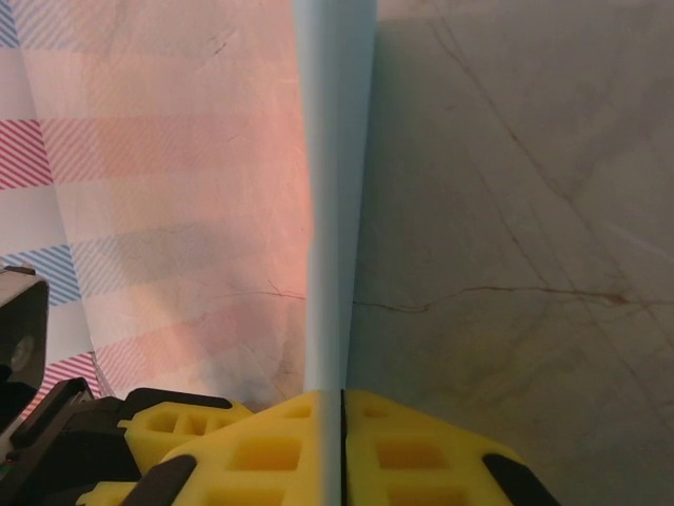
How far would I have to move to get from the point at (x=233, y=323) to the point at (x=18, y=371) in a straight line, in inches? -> 2.9 in.
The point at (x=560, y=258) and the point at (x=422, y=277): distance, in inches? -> 1.1 in.
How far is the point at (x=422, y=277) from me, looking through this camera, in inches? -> 3.4 in.
